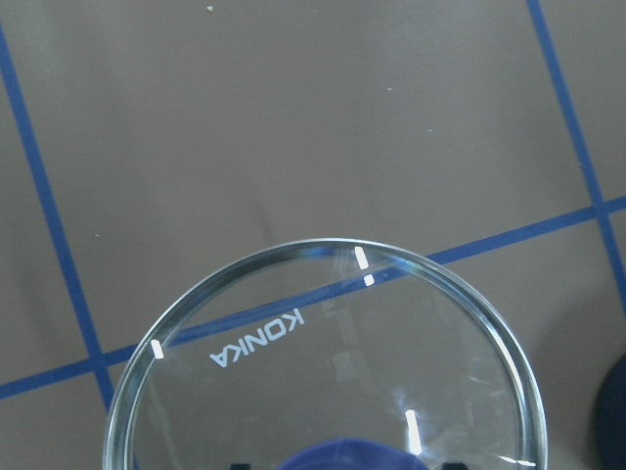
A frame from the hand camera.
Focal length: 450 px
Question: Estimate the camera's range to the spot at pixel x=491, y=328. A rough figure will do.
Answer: Maybe 0.21m.

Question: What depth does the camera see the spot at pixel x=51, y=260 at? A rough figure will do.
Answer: About 0.33m from the camera.

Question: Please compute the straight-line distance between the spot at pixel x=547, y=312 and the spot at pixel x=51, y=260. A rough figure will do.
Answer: Around 0.38m, point to point.

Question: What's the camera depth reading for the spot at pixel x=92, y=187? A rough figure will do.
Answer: I'd estimate 0.34m.

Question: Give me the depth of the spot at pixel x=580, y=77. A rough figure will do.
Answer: Roughly 0.36m from the viewpoint.

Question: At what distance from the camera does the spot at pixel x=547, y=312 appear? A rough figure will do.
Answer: About 0.36m.

